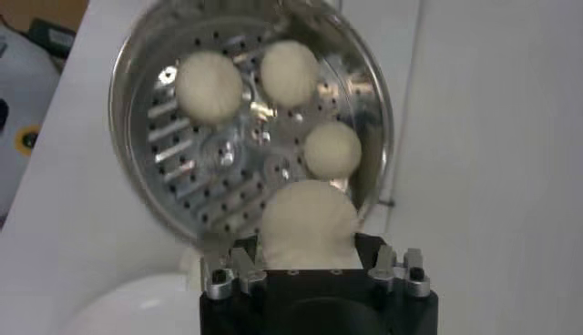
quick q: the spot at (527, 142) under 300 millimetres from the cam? No.
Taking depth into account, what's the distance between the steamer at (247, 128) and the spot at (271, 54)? 92 millimetres.
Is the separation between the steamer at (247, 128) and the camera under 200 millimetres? No.
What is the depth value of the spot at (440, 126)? 576 millimetres.
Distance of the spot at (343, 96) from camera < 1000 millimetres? Yes.
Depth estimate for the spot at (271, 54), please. 352 millimetres.
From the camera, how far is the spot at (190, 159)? 339 millimetres.
